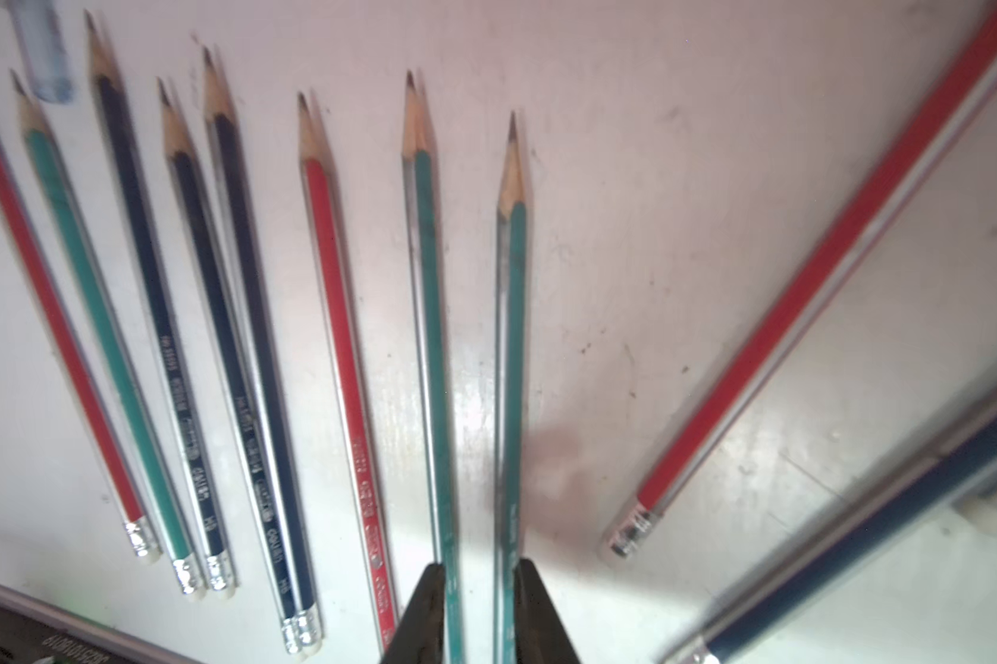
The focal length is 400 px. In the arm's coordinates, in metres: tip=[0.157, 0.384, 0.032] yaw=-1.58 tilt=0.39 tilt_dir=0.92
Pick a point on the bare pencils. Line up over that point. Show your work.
Bare pencils: at (336, 310)
Where the gripper would land: (509, 528)
Offset right in the picture ≈ -0.050 m
Offset up in the picture ≈ 0.058 m
Picture right, in the arm's axes = (cos(yaw), sin(yaw)) = (cos(-1.58), sin(-1.58)) = (-0.009, -1.000)
Picture up, in the arm's axes = (-sin(yaw), cos(yaw)) = (1.000, -0.009)
Move = offset right · picture right + offset up · picture up = -0.050 · (-0.009, -1.000) + 0.058 · (1.000, -0.009) = (0.058, 0.049) m
New position = tip + move = (0.157, 0.384) + (0.058, 0.049) = (0.215, 0.433) m
Distance to move = √(0.058² + 0.049²) = 0.076 m
Lined up already (within 0.02 m)? 0.076 ≥ 0.02, so no
